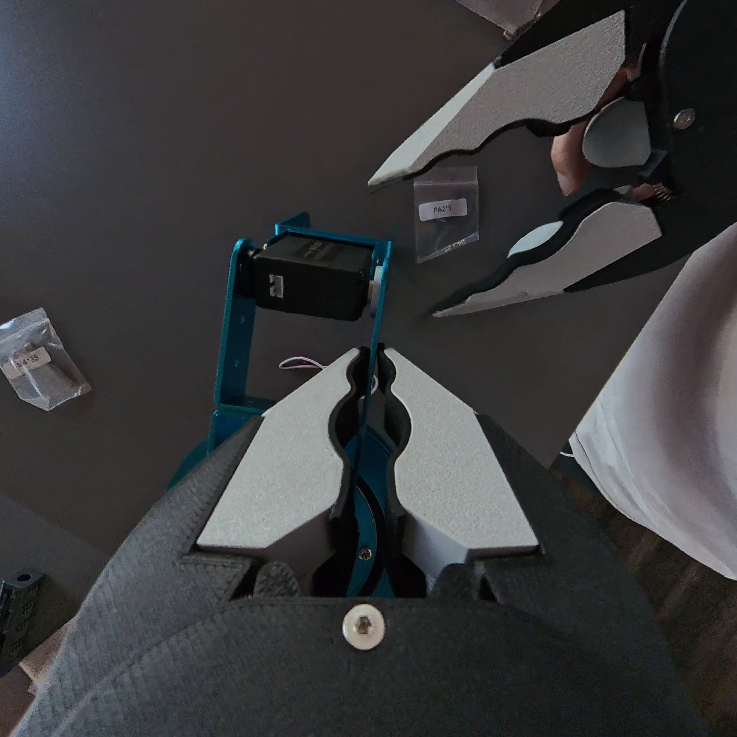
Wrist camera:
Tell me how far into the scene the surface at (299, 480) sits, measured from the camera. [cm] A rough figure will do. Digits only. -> 8
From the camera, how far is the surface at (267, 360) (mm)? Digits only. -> 233
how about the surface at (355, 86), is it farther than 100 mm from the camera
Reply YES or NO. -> YES.
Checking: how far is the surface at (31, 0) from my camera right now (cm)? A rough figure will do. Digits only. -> 23
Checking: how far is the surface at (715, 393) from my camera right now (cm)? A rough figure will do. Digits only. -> 22
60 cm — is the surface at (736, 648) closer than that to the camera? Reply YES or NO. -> NO.
